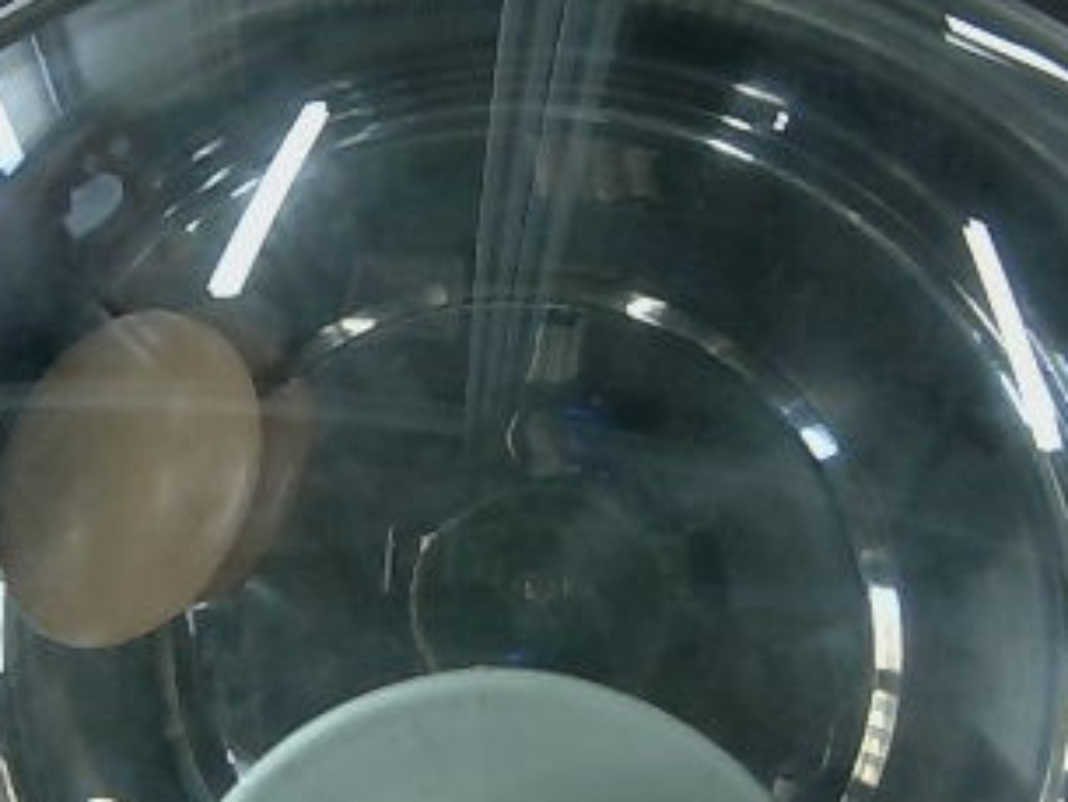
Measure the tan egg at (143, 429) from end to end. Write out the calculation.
Real span ≈ 5.6 cm
Endpoints: (73, 641), (182, 316)
Apparent span = √((182 - 73)² + (641 - 316)²) = 343 px
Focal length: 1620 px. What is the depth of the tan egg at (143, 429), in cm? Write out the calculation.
Depth = focal length · real span / apparent span = 1620 · 5.6 / 343 = 26.4 cm
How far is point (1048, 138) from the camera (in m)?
0.193
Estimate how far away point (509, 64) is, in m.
0.219
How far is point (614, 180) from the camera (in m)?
0.236
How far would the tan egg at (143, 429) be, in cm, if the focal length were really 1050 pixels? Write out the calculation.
Depth = focal length · real span / apparent span = 1050 · 5.6 / 343 = 17.1 cm
